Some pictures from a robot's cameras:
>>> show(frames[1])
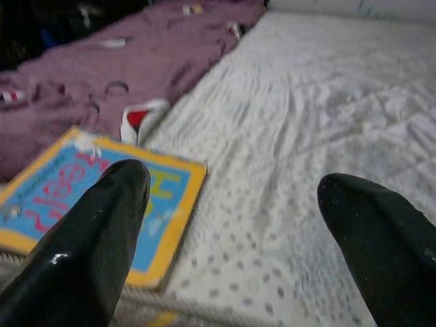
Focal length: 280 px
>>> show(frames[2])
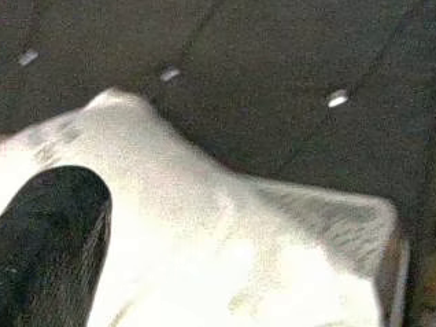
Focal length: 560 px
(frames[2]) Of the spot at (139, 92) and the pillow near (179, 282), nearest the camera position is the pillow near (179, 282).
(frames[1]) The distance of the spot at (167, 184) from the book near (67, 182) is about 10.8 centimetres.
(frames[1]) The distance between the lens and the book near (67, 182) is 30.2 centimetres.
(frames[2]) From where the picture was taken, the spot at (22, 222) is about 8.0 centimetres away.
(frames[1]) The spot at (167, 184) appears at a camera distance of 31.9 centimetres.
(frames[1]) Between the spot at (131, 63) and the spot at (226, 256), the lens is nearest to the spot at (226, 256).
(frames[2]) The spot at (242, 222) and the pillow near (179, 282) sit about 8.8 centimetres from each other.
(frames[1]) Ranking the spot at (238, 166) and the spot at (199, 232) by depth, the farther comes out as the spot at (238, 166).
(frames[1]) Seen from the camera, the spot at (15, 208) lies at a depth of 27.4 centimetres.
